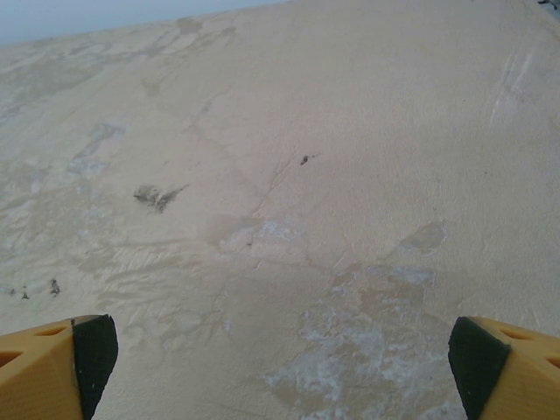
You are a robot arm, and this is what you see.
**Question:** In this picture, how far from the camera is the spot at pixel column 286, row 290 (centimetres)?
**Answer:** 17.0

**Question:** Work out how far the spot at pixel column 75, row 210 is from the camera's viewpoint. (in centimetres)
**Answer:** 22.4

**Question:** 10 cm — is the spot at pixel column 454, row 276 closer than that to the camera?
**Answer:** No.

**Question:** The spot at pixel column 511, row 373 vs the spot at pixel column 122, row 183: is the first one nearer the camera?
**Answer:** Yes.

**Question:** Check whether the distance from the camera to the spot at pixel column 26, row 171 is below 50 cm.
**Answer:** Yes.

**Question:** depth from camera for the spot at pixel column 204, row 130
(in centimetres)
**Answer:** 25.6

